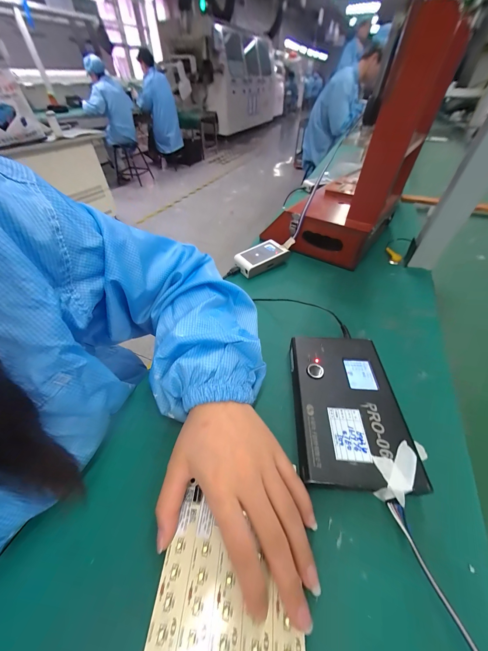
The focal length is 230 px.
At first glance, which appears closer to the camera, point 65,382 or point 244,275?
point 65,382

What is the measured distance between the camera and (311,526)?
177 mm

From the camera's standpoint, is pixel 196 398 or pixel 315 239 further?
pixel 315 239

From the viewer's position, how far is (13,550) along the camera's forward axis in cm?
18.0

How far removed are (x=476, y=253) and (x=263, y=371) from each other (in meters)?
0.582

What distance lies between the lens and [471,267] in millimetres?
479

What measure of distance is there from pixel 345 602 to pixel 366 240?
0.428 meters

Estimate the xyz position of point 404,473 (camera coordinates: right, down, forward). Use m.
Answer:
(0.130, 0.120, 0.184)

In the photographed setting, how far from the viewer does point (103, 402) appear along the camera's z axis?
0.206m

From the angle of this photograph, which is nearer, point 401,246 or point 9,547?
point 9,547

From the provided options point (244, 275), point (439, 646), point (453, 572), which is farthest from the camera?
point (244, 275)

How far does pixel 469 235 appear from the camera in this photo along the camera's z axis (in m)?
0.539

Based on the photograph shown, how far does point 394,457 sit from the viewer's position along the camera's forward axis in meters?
0.193

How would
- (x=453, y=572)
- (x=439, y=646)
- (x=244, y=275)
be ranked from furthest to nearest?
(x=244, y=275) → (x=453, y=572) → (x=439, y=646)

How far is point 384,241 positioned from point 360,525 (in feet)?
1.601

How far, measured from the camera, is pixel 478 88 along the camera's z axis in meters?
1.606

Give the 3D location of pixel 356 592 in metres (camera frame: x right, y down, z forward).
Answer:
(0.080, 0.190, 0.161)

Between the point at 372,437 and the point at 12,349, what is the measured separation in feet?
0.967

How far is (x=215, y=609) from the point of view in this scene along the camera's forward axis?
0.153 meters

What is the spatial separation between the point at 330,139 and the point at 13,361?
8.717 feet

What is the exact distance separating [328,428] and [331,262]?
329 mm

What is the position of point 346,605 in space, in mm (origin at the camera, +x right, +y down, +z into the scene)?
(71, 195, 158)

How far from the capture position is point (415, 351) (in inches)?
11.91
